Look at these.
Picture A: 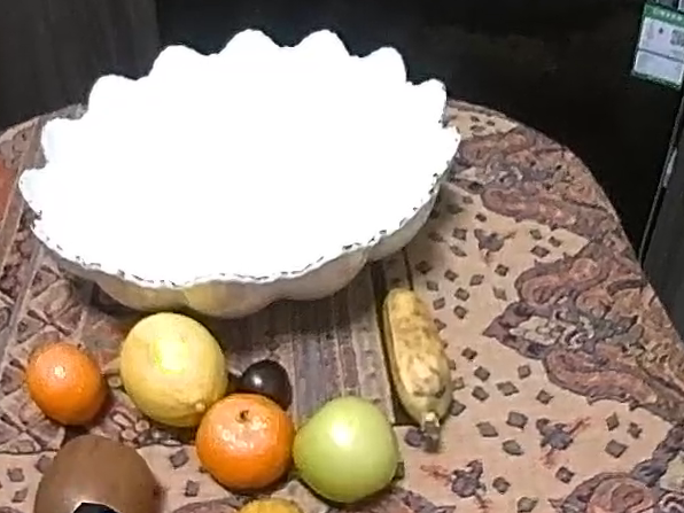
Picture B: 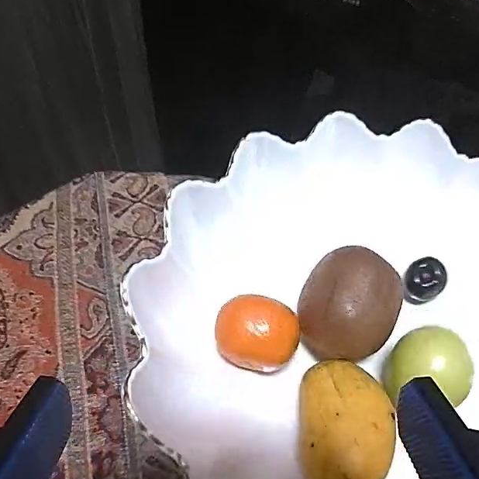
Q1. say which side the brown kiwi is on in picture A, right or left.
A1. Left.

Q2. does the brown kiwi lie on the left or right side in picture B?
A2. Right.

